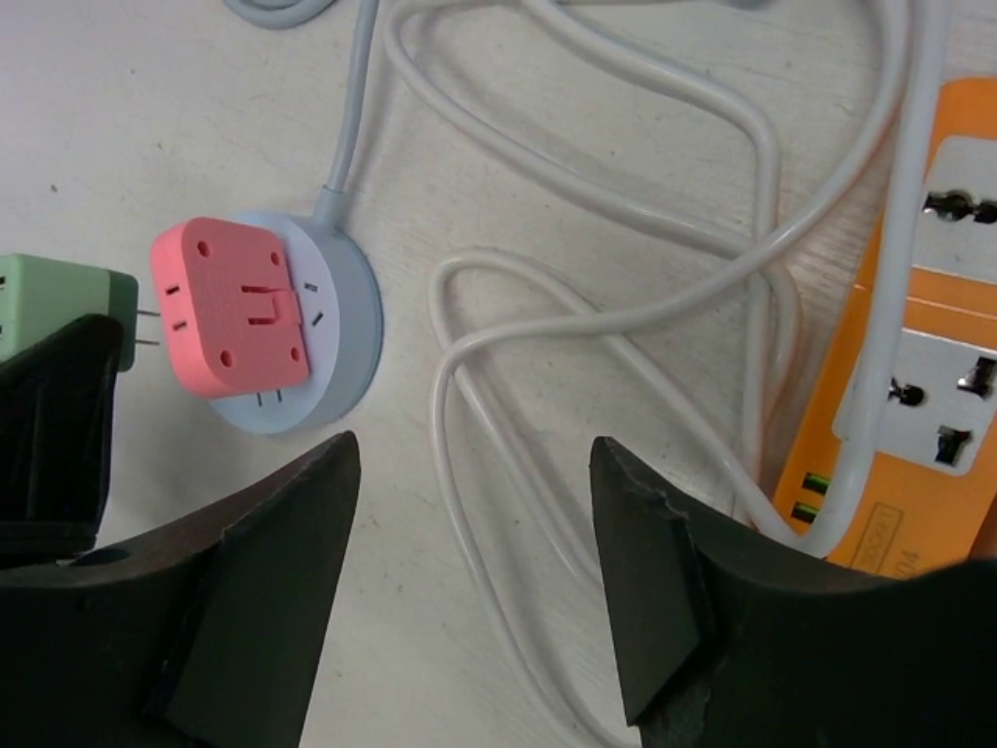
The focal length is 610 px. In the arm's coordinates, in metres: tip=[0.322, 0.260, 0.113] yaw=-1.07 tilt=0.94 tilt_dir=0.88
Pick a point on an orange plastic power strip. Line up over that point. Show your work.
Orange plastic power strip: pixel (923, 513)
Going straight down, the gripper lands at: (596, 417)
Error right in the picture ≈ 0.101 m
Error up in the picture ≈ -0.019 m
Picture right, in the arm's axes = (cos(yaw), sin(yaw)) = (cos(-1.07), sin(-1.07)) = (0.480, -0.877)
Picture up, in the arm's axes = (-sin(yaw), cos(yaw)) = (0.877, 0.480)
Move = error right * picture right + error up * picture up = 0.101 * (0.480, -0.877) + (-0.019) * (0.877, 0.480) = (0.032, -0.098) m
Target = tip + move = (0.322, 0.260) + (0.032, -0.098) = (0.354, 0.162) m
Length of the move = sqrt(0.032^2 + (-0.098)^2) = 0.103 m
Lined up before moving (within 0.02 m)? 0.103 >= 0.02, so no
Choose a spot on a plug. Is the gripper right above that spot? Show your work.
Plug: pixel (47, 295)
Going straight down, the gripper lands at: (596, 417)
Error right in the picture ≈ -0.176 m
Error up in the picture ≈ 0.044 m
Picture right, in the arm's axes = (cos(yaw), sin(yaw)) = (cos(-1.07), sin(-1.07)) = (0.480, -0.877)
Picture up, in the arm's axes = (-sin(yaw), cos(yaw)) = (0.877, 0.480)
Move = error right * picture right + error up * picture up = -0.176 * (0.480, -0.877) + 0.044 * (0.877, 0.480) = (-0.046, 0.175) m
Target = tip + move = (0.322, 0.260) + (-0.046, 0.175) = (0.276, 0.435) m
Length of the move = sqrt((-0.046)^2 + 0.175^2) = 0.181 m
Lined up (within 0.02 m)? 0.181 >= 0.02, so no
